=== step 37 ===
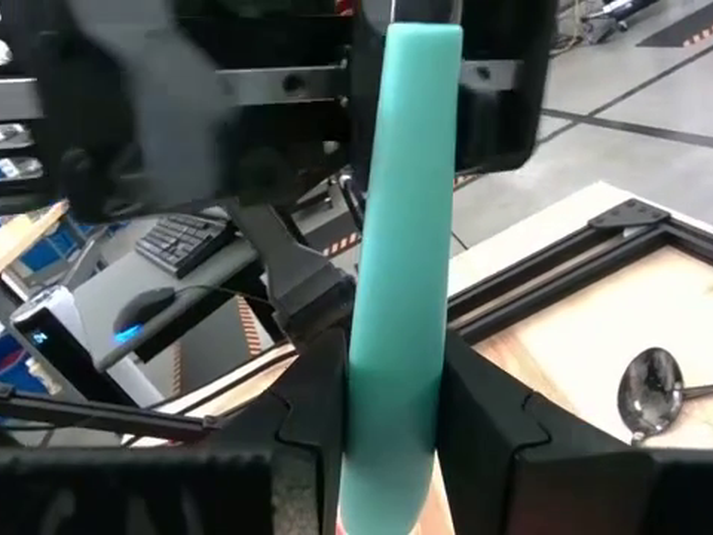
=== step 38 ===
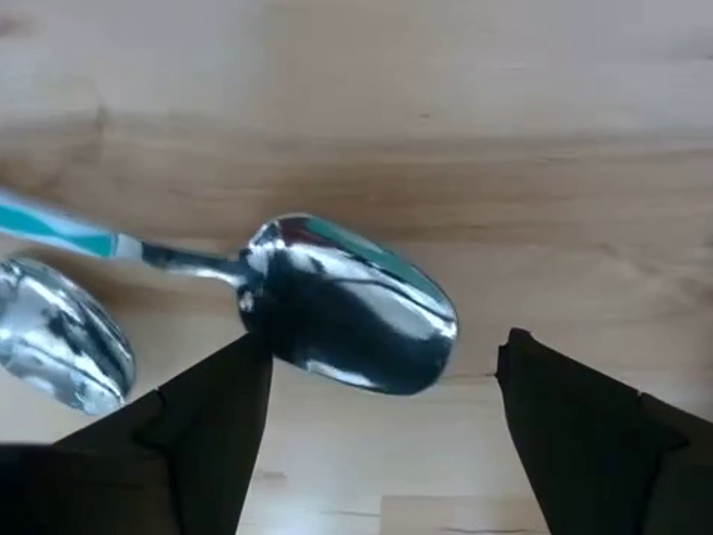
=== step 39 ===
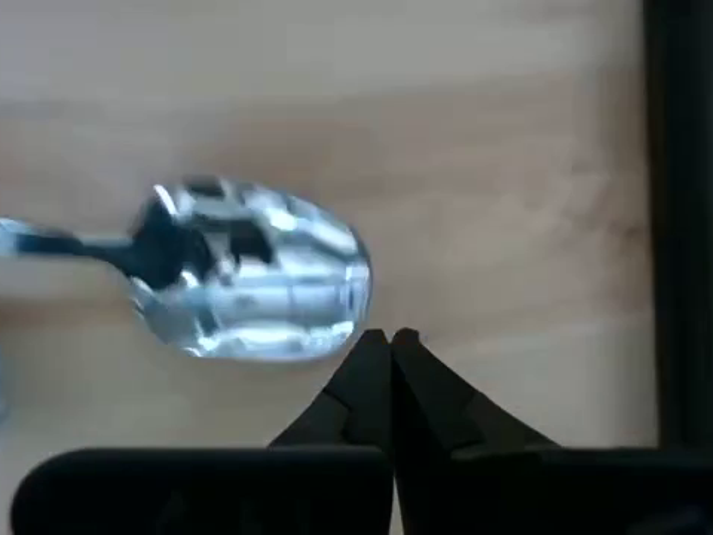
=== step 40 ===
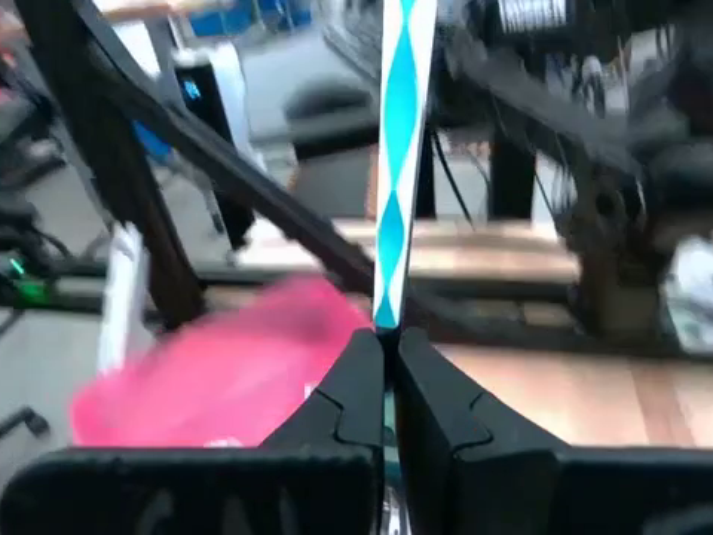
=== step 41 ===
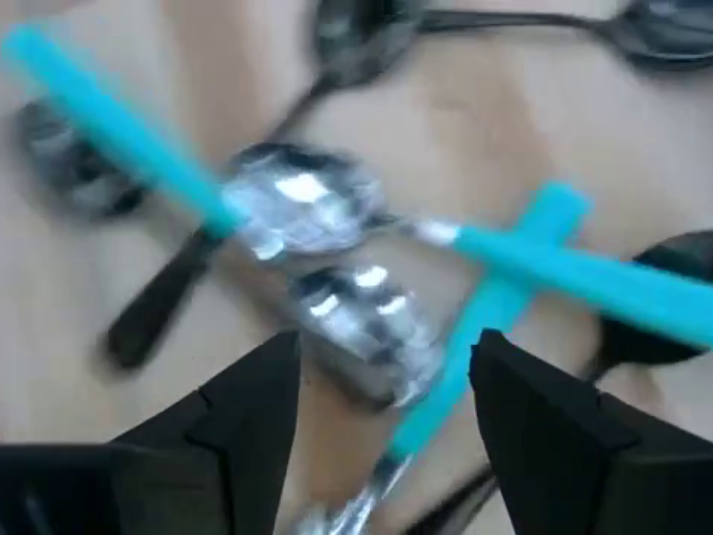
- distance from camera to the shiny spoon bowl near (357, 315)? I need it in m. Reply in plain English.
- About 0.16 m from the camera.
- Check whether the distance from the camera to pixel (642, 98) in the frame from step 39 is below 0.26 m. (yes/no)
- Yes.
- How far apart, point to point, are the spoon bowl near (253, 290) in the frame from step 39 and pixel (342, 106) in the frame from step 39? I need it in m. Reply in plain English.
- Roughly 0.05 m.
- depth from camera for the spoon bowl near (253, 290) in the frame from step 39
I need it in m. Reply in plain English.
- The depth is 0.10 m.
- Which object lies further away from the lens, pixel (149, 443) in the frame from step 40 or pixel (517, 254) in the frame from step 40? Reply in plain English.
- I'd go with pixel (517, 254) in the frame from step 40.
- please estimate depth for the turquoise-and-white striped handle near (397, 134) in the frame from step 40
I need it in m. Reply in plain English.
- Roughly 0.09 m.
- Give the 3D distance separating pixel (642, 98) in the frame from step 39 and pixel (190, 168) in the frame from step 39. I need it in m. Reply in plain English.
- approx 0.13 m
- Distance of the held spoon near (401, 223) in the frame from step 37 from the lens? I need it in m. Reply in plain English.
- Its depth is about 0.08 m.
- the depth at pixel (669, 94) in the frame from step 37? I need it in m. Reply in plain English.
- About 2.67 m from the camera.
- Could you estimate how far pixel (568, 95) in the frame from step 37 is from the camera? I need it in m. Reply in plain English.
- 3.29 m from the camera.
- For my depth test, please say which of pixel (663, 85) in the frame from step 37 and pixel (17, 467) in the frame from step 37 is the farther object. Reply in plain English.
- Pixel (663, 85) in the frame from step 37 is farther.
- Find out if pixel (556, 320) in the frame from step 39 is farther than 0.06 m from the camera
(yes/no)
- Yes.
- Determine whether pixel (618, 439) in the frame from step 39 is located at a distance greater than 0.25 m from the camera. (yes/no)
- No.
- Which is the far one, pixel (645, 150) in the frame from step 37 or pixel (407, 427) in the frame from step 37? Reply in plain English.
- Looks like pixel (645, 150) in the frame from step 37.
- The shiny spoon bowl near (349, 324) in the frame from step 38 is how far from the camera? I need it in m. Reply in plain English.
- The depth is 0.11 m.
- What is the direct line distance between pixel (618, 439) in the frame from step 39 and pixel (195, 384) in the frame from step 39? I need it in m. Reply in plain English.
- approx 0.13 m
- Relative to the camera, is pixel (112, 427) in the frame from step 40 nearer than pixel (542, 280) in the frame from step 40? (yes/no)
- Yes.
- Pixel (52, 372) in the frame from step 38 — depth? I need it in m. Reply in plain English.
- I'd estimate 0.12 m.
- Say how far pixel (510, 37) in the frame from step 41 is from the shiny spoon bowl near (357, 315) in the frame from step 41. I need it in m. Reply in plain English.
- Best guess: 0.13 m.
